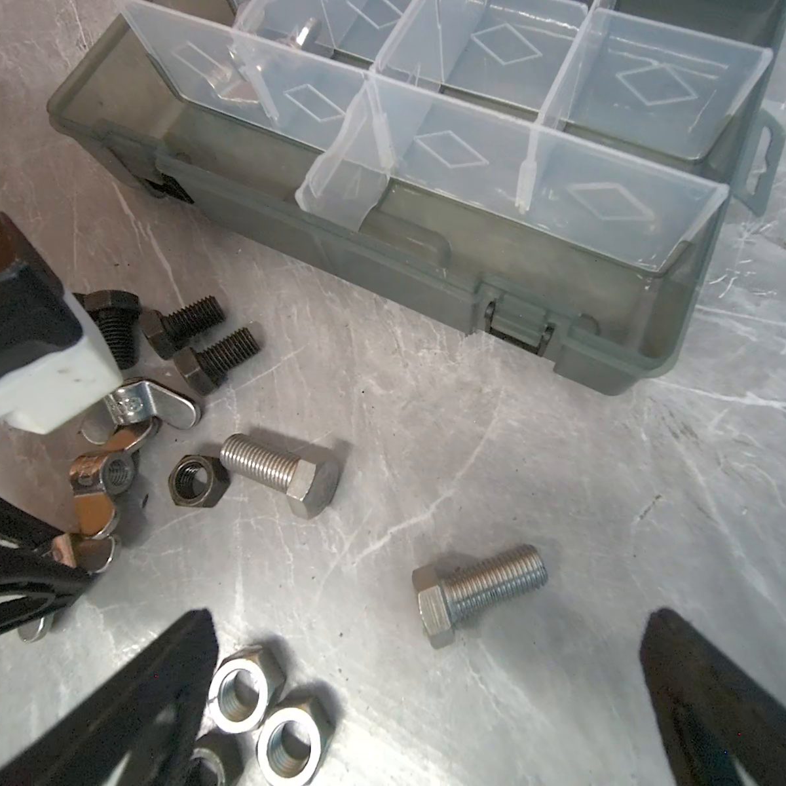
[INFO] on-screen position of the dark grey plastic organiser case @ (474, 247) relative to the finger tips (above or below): above
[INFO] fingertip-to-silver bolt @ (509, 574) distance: 82 mm
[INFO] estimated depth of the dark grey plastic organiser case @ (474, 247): 221 mm
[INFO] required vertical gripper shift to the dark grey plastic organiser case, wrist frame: up by 44 mm
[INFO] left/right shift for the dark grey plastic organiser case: right by 26 mm
